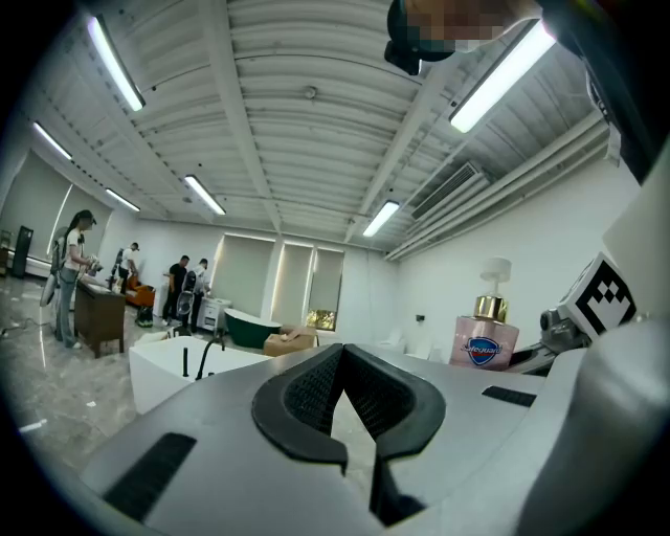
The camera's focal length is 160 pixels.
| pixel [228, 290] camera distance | 3.44m. |
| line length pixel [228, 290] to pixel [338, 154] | 3.77m. |
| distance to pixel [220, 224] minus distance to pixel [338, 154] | 1.81m. |
